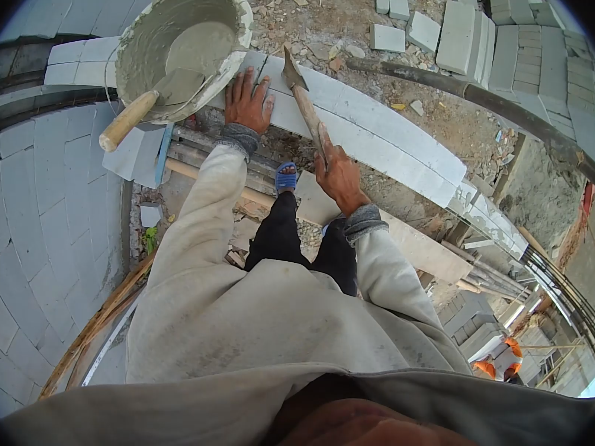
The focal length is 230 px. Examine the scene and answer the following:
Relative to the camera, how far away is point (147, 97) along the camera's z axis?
252mm

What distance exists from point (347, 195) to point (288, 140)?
1.161 metres

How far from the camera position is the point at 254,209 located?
5.729ft

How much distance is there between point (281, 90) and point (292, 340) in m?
0.467

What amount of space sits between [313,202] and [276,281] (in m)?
0.993

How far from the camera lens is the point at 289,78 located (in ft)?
1.222

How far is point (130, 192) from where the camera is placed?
149.0 centimetres

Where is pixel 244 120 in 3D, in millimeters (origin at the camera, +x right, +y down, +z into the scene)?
(-106, -207, 419)

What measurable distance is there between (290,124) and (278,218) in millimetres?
306

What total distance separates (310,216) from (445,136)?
3.788ft

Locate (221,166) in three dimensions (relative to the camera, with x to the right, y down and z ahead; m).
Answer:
(-0.136, -0.103, 0.391)

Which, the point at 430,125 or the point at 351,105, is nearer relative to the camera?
the point at 351,105

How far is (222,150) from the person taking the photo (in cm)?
40.1

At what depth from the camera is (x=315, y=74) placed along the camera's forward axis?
1.356 ft

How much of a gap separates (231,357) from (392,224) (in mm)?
1459

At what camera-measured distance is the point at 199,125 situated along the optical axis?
1.398m

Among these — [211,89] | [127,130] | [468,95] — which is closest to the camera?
[127,130]

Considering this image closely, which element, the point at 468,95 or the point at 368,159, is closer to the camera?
the point at 368,159

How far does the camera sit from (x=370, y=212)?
412mm

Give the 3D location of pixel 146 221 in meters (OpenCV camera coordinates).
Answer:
(-1.281, -0.021, 1.640)

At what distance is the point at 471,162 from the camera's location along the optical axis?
1419 mm

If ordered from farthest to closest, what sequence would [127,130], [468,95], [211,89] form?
[468,95]
[211,89]
[127,130]
